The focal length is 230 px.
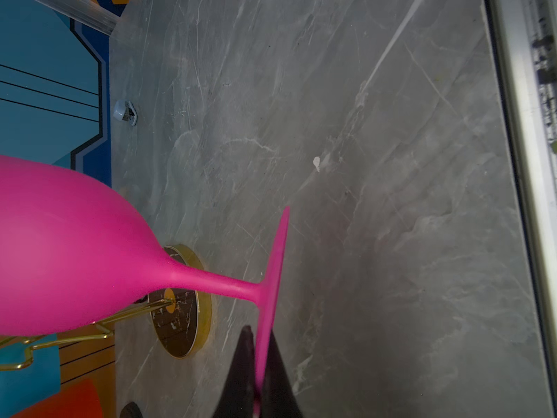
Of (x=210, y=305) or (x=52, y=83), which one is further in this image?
(x=52, y=83)

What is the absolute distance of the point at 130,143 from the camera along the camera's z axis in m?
0.496

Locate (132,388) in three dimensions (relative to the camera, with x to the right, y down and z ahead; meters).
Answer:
(-0.311, 0.357, 0.476)

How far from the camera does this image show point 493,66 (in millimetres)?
155

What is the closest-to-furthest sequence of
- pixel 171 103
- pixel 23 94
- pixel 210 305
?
pixel 210 305 < pixel 171 103 < pixel 23 94

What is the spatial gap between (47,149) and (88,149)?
8.3 cm

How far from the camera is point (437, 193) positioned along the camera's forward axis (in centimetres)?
17.1

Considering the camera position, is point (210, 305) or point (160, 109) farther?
point (160, 109)

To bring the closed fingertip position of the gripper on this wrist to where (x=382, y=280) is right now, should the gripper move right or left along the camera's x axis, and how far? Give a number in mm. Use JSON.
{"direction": "right", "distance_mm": 88}

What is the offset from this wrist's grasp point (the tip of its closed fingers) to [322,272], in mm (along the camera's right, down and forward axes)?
(48, 6, 124)

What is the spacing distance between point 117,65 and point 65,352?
25.84 inches

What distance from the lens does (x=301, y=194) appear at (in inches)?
9.22

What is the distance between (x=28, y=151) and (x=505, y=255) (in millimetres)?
794

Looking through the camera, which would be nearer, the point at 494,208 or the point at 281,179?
the point at 494,208

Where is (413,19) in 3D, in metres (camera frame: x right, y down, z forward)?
(0.098, -0.130, 0.179)

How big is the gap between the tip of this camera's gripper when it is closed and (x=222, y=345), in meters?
0.245

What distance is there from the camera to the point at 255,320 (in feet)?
0.879

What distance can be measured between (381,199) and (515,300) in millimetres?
91

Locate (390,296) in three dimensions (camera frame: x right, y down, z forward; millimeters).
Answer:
(84, 62, 188)

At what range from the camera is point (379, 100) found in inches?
7.57

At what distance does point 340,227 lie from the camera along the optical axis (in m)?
0.210

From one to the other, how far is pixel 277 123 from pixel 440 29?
5.61 inches

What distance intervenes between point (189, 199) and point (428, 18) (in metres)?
0.320

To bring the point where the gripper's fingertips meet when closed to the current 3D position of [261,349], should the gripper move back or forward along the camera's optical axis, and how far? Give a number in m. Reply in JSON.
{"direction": "back", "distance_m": 0.021}

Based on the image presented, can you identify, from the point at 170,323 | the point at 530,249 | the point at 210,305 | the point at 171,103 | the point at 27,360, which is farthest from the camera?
the point at 171,103

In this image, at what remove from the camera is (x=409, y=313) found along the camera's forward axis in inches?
7.09

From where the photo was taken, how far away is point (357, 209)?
0.664 ft
